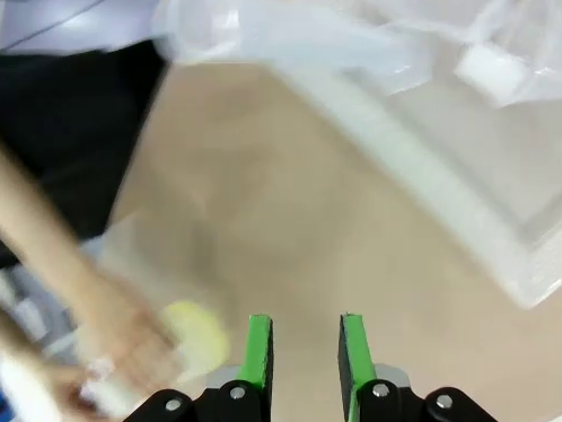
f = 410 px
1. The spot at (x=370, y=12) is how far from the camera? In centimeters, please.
roughly 33.2cm
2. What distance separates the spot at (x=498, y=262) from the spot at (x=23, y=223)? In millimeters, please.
roughly 462mm
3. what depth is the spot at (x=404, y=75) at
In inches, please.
roughly 13.2in
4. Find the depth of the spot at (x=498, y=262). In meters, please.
roughly 0.275m
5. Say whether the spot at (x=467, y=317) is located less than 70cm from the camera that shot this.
yes
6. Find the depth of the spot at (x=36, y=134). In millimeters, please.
roughly 478mm
